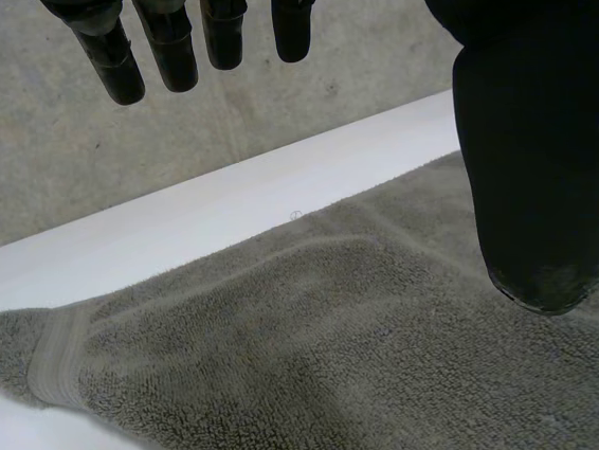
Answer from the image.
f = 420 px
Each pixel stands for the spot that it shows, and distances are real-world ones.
**Question:** How much is the distance from pixel column 164, row 148 to pixel column 412, row 303?
**Answer:** ~54.7 cm.

**Question:** In the actual world, pixel column 72, row 127 is how far from pixel column 289, row 274?
**Answer:** ~49.1 cm.

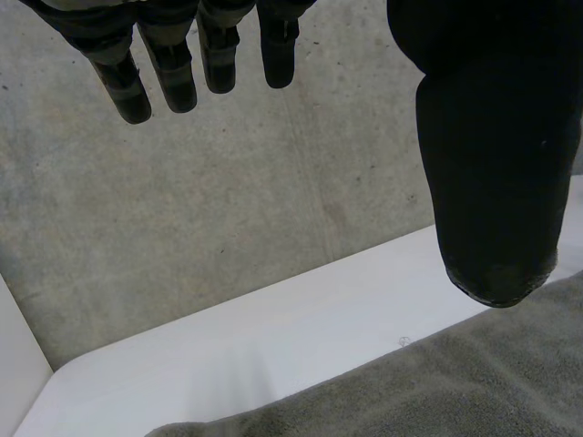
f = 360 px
**Question:** How much is the distance from pixel column 391, row 293 to pixel column 303, row 179?
**Answer:** ~27.4 cm.

**Question:** In the actual world, pixel column 250, row 62 is how far from pixel column 494, row 312?
**Answer:** ~55.2 cm.

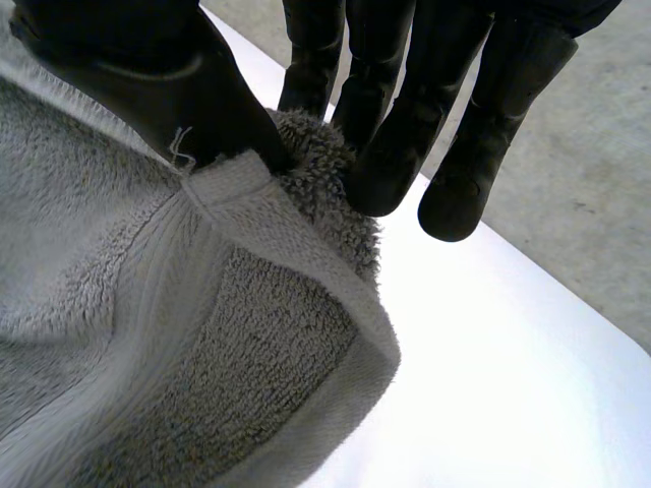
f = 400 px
**Question:** How much is the distance from pixel column 577, row 344 to pixel column 477, row 384?
**Answer:** ~23.4 cm.

**Question:** In the actual world, pixel column 594, row 309 is how far from pixel column 389, row 415?
**Answer:** ~50.2 cm.

